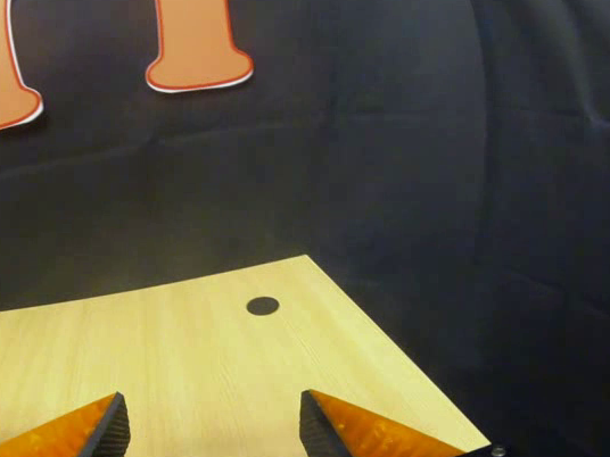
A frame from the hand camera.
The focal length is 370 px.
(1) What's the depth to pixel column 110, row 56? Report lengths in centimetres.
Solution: The depth is 40.8 cm.
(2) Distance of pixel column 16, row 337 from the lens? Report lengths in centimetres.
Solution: Approximately 44.4 cm.
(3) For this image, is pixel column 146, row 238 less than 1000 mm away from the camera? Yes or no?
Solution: yes
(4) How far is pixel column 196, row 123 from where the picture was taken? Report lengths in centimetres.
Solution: The depth is 51.7 cm.
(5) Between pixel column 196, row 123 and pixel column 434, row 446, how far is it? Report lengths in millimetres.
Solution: 537 mm or so.
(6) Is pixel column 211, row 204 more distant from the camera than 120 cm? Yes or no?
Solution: no
